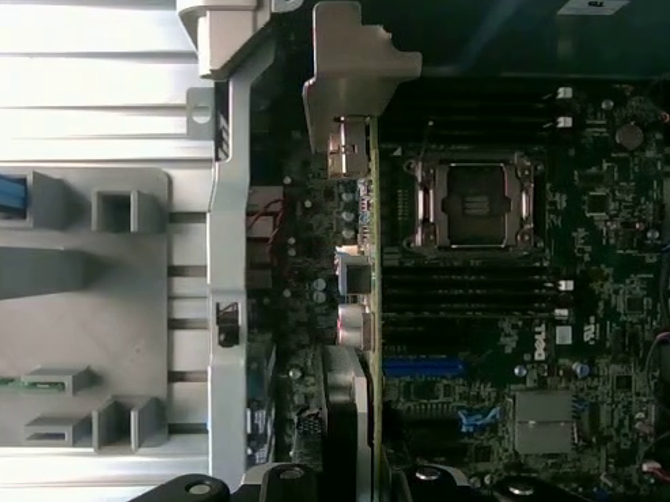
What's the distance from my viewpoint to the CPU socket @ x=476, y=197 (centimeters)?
38.4 cm.
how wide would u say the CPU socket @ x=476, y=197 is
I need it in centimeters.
8.4 cm.
